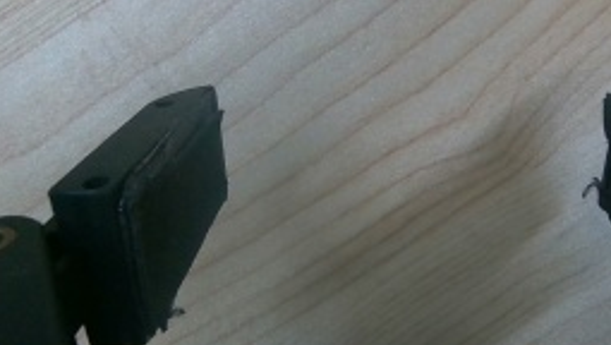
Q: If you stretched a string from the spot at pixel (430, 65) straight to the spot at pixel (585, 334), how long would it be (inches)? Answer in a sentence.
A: Between the spot at pixel (430, 65) and the spot at pixel (585, 334), the distance is 3 inches.
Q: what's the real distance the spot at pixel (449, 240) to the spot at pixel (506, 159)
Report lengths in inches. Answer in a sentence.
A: The distance of the spot at pixel (449, 240) from the spot at pixel (506, 159) is about 1 inch.
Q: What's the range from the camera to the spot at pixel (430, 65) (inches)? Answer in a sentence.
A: The depth of the spot at pixel (430, 65) is 5 inches.
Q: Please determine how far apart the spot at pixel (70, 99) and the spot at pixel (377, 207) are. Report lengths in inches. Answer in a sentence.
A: In the real scene, the spot at pixel (70, 99) and the spot at pixel (377, 207) are separated by 3 inches, point to point.
